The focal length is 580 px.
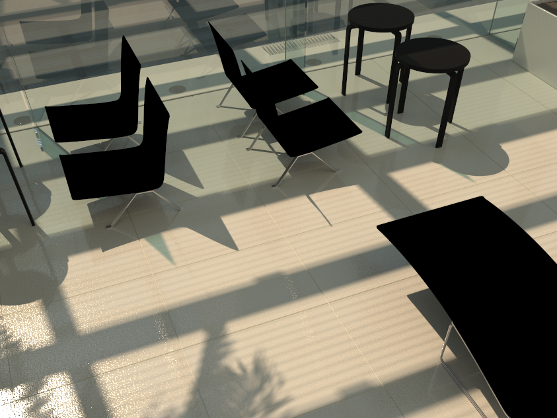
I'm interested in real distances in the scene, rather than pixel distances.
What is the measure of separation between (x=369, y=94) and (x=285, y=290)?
3.20m

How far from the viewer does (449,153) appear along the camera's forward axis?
5848mm

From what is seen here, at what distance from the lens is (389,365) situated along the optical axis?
148 inches

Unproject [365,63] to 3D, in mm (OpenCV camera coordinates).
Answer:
(1035, -1691, 7420)

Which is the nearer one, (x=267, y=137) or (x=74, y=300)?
(x=74, y=300)

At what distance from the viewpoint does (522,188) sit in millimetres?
5367

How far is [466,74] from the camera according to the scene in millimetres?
7168

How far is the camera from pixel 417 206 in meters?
5.17

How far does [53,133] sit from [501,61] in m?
5.20

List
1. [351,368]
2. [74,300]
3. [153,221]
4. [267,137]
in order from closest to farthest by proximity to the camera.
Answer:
[351,368] → [74,300] → [153,221] → [267,137]

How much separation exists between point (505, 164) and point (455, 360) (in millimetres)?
2541

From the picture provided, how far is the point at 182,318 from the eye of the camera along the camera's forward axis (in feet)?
13.5

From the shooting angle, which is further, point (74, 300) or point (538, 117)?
point (538, 117)

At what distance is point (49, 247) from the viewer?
479 centimetres

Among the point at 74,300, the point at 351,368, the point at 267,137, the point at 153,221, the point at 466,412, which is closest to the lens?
the point at 466,412

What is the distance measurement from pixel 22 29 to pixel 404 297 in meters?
4.31

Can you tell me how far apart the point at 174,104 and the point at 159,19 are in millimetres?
843

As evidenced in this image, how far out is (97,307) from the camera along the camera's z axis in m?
4.22

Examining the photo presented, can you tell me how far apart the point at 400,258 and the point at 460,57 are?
214 centimetres

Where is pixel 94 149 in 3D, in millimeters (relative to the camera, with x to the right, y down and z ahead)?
(-1837, -577, 5974)

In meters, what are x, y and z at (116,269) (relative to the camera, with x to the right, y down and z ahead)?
(-1.28, 0.47, 4.56)

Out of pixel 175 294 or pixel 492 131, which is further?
pixel 492 131
